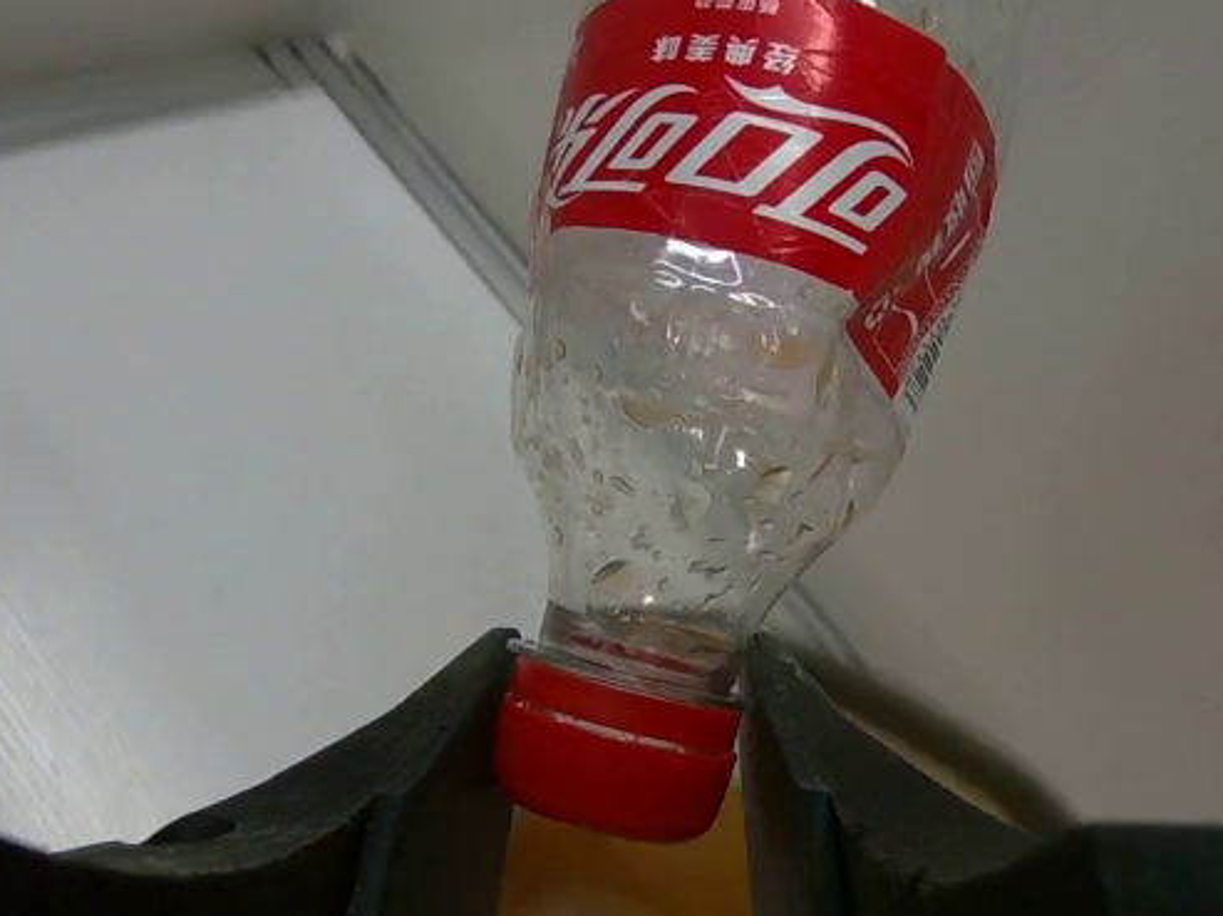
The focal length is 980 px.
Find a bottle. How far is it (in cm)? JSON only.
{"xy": [762, 204], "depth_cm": 10.4}
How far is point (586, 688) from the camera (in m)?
0.114
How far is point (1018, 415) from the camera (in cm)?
57.2
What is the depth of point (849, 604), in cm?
74.7
